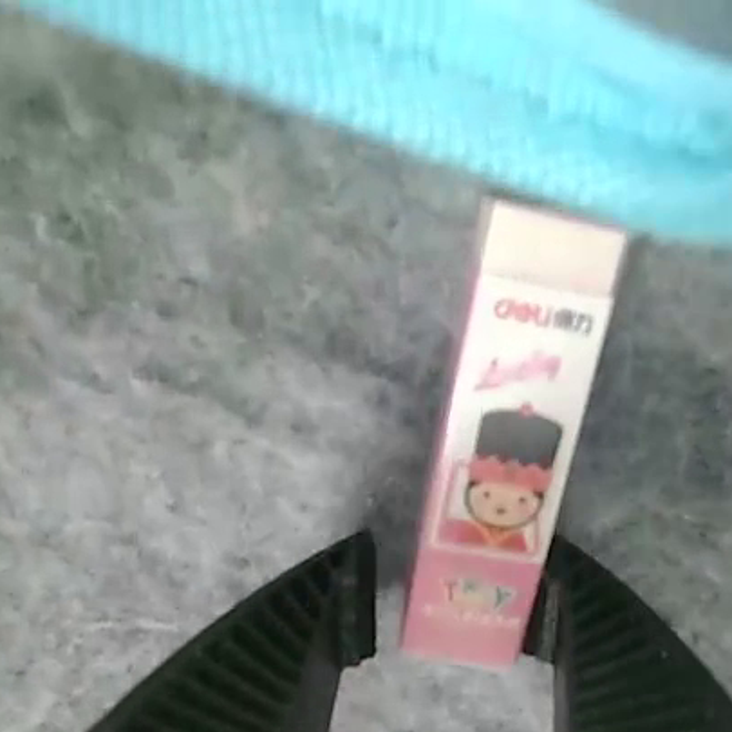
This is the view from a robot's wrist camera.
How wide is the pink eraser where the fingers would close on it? 0.016 metres
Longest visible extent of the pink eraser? 0.060 metres
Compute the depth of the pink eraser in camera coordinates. 0.095 metres
